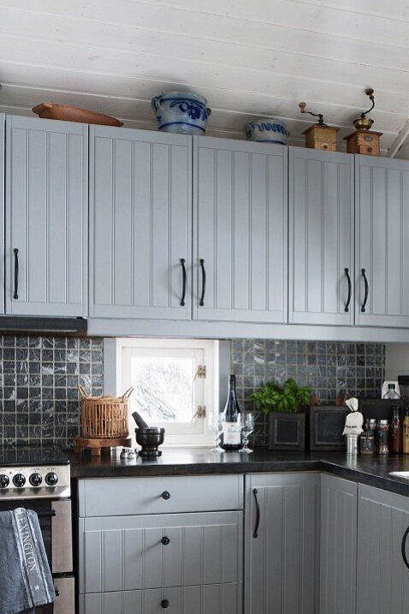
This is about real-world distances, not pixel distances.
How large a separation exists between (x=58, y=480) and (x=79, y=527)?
0.21 meters

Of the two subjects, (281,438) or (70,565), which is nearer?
(70,565)

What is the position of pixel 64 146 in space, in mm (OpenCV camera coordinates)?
(-564, -644, 3157)

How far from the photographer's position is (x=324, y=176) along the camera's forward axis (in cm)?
346

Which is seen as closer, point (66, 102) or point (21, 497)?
point (21, 497)

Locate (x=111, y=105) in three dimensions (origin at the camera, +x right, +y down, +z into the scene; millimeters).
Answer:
(-409, -889, 3466)

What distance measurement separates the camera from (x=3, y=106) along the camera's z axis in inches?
135

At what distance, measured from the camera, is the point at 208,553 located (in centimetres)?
297

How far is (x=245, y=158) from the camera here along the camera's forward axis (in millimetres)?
3366

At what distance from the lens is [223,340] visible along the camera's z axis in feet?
11.9

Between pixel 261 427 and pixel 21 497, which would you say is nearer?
pixel 21 497

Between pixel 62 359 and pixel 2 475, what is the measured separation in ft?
2.59

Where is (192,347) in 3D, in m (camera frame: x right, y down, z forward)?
(-0.06, 0.19, 3.65)

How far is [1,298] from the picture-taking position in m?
3.04

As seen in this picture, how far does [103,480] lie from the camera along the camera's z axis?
9.47 ft

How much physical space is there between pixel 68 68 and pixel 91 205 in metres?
0.59

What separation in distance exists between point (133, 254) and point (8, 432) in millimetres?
972

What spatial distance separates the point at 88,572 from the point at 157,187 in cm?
158

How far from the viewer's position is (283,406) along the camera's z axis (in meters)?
3.46

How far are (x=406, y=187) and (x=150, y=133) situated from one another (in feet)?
4.06

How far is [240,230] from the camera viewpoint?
131 inches
